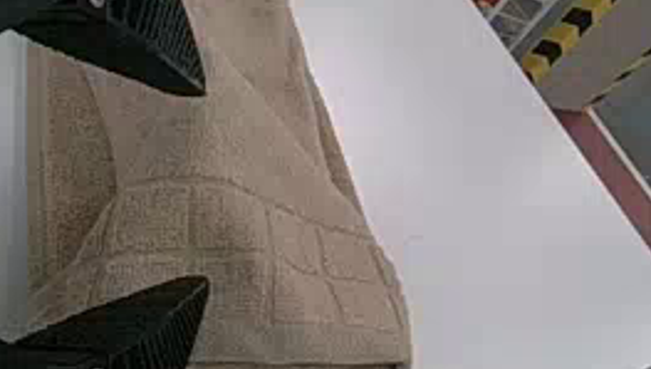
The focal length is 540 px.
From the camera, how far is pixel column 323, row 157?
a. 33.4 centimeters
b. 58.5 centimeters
a. 33.4 centimeters
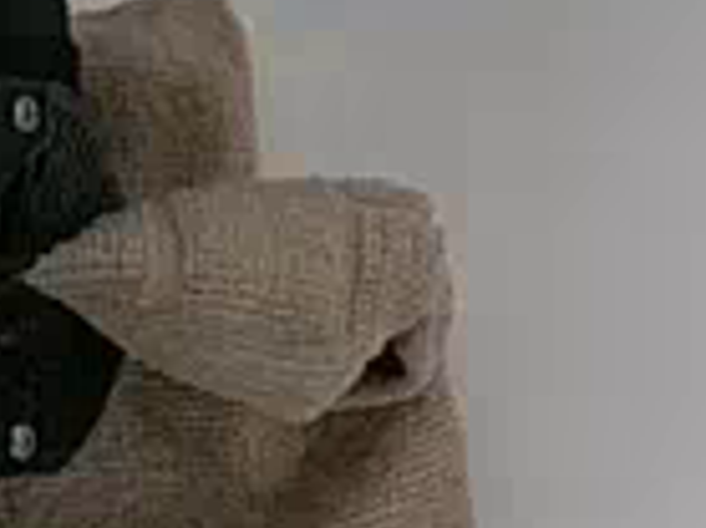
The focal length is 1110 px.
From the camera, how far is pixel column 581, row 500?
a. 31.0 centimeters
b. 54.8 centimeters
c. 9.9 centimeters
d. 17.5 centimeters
a. 31.0 centimeters
